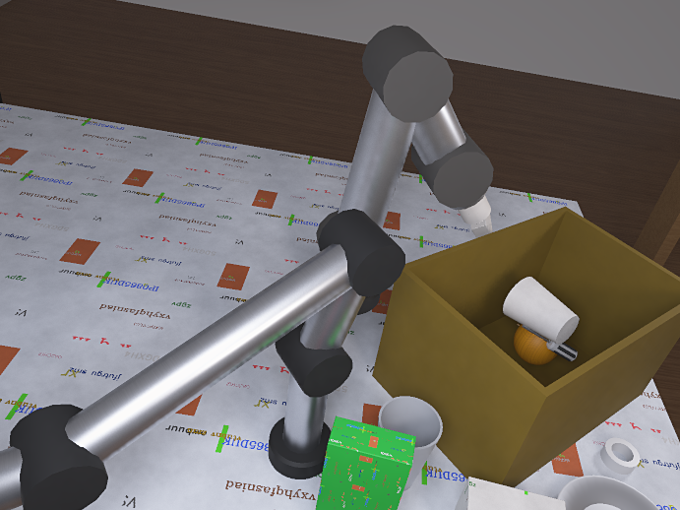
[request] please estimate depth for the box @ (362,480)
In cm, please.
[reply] About 63.7 cm
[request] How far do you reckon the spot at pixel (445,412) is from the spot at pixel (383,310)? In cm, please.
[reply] About 29.2 cm
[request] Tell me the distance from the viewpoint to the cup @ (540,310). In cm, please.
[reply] About 88.9 cm
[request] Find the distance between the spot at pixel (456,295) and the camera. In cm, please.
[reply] About 92.6 cm
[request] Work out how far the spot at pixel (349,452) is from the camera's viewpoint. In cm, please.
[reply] About 61.4 cm
